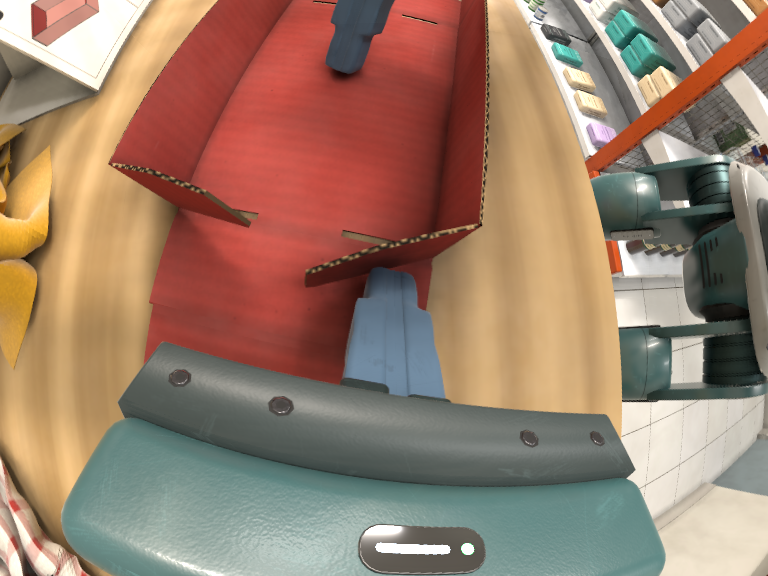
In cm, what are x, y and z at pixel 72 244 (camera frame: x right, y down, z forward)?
(-19.5, -2.7, 14.6)

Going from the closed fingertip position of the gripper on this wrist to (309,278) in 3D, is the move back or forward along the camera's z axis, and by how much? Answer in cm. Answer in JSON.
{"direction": "back", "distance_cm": 2.1}

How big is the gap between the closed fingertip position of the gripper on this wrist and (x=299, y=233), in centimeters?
5.5

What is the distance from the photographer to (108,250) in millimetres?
150

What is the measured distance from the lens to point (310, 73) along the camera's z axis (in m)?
0.188

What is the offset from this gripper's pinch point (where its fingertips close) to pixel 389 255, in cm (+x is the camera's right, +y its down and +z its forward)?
(0.0, -1.3, -2.1)

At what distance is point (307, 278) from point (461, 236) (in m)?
0.064

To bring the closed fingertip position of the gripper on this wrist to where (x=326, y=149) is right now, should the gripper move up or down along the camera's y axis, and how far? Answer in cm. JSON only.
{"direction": "up", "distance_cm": 7.9}

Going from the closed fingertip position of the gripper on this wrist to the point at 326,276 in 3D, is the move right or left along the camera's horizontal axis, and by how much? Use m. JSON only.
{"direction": "left", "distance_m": 0.026}

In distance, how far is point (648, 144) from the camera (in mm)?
838

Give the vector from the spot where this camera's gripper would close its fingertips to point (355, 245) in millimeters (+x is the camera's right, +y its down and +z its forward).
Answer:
(-16, -22, 17)

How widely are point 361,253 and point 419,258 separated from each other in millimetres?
49

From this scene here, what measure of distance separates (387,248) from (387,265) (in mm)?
36

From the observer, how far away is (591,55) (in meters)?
1.333

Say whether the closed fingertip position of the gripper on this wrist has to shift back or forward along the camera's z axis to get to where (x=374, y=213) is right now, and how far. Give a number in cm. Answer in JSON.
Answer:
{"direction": "forward", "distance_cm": 2.1}

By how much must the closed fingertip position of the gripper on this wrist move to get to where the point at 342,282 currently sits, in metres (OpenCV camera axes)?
(-0.022, -0.003, 0.012)

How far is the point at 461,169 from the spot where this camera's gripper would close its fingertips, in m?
0.069

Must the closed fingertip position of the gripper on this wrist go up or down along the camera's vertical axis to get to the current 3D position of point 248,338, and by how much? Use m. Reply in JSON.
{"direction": "down", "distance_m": 0.024}

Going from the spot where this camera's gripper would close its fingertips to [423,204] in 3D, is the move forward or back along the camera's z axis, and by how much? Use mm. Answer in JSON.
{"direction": "forward", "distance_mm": 26}

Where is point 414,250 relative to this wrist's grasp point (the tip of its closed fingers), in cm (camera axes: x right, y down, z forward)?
(1.0, -1.6, -1.6)
